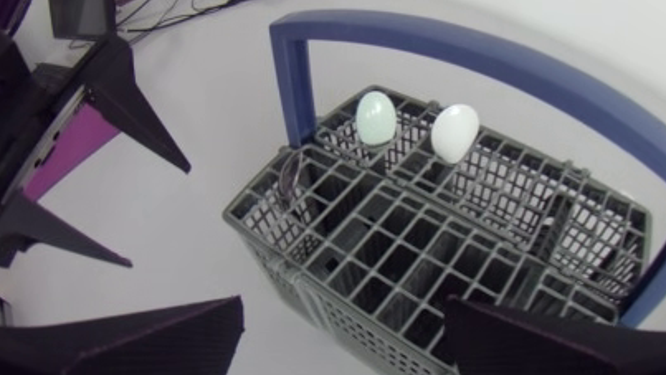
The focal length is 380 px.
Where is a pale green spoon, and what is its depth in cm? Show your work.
Pixel: (375, 113)
Endpoints: (354, 120), (397, 120)
Size in the image = 397 - 354 = 43 px
True size ~ 2.6 cm
Distance from the camera = focal length * true size / size in the image = 380 * 2.6 / 43 = 23.0 cm
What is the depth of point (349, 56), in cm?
52.8
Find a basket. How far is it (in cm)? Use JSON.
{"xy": [397, 245], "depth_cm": 17.9}
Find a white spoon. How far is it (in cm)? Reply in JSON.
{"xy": [455, 131], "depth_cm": 18.2}
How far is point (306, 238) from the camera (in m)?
0.20
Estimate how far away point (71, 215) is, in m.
0.40
